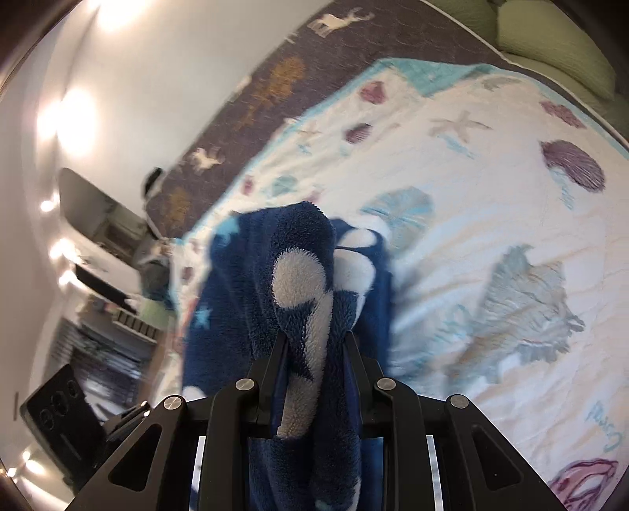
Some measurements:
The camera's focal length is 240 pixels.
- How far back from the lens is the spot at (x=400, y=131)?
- 36.2 cm.
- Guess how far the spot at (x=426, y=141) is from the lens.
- 29.2 cm.
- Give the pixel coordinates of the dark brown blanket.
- (x=275, y=86)
